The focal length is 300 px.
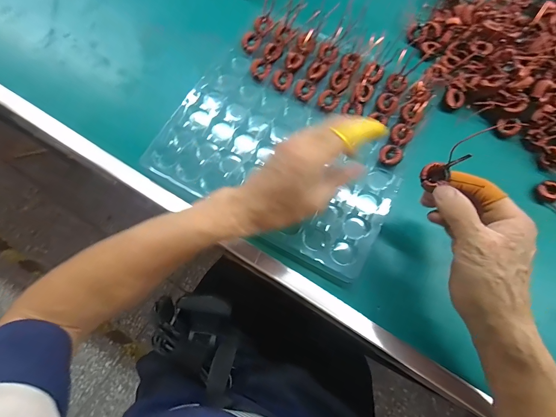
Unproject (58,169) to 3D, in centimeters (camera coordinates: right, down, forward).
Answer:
(-83.5, -14.7, 114.7)

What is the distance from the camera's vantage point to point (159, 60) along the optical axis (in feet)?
1.406

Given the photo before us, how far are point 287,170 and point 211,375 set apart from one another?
279mm

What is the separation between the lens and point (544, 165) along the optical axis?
0.367 meters

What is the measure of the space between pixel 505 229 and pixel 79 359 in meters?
1.178

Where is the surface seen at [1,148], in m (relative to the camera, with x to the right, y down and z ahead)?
(-1.157, -0.250, 1.263)

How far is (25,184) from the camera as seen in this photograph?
113.9cm

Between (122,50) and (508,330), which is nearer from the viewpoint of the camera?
(508,330)

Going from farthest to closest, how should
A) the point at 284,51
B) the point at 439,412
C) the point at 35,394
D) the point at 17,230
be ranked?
1. the point at 17,230
2. the point at 439,412
3. the point at 284,51
4. the point at 35,394

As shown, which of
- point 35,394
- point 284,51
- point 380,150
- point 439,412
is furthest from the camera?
point 439,412

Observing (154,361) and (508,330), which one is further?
(154,361)

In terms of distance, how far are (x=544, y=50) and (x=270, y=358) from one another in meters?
0.544

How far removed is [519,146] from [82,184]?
4.365ft

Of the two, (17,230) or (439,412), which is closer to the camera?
(439,412)

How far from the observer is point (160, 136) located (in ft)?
1.210

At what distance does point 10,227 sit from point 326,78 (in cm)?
127.8

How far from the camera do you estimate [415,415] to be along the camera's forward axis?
0.921 meters

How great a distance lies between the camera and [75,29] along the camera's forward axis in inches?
17.26

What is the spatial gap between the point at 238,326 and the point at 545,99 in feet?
1.636

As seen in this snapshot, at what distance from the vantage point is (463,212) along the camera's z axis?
0.245 meters

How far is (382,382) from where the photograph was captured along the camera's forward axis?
95.3 centimetres

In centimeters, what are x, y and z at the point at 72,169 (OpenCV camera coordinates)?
(-77.5, -14.7, 114.0)

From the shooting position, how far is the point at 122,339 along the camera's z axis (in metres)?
0.998
